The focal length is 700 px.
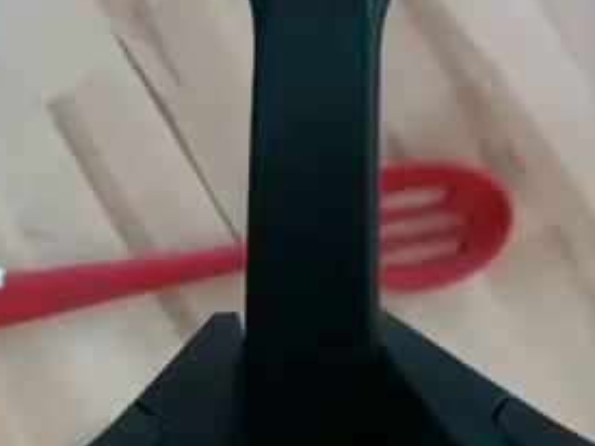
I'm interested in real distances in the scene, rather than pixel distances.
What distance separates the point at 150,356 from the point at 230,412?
24.7 cm

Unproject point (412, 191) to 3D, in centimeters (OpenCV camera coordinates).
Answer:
(4.9, -1.4, 31.0)

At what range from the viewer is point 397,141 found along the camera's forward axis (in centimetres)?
32.4

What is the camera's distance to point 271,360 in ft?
0.283

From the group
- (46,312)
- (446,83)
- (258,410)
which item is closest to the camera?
(258,410)

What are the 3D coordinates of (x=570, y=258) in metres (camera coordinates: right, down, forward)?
(0.123, 0.016, 0.328)

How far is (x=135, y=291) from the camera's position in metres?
0.299

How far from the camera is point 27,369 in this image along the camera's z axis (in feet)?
0.997

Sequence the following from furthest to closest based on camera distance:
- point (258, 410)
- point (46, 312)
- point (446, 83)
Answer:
point (446, 83) → point (46, 312) → point (258, 410)

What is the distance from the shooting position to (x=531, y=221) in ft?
1.074

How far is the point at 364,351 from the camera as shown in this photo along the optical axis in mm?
87

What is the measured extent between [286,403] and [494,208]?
24.1 centimetres

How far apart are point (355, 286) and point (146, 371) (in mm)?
240

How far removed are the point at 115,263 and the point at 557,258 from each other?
0.198 meters

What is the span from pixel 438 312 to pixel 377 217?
24.0cm

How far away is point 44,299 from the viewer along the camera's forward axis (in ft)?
0.964

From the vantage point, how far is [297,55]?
91mm

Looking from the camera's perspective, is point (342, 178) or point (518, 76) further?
point (518, 76)

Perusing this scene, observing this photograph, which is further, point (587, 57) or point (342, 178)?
point (587, 57)

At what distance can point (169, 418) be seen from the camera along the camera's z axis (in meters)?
0.070

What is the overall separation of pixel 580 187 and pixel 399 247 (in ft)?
0.298

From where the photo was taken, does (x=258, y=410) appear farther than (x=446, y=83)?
No

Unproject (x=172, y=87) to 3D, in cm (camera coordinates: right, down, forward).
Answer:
(-5.7, -6.1, 31.6)
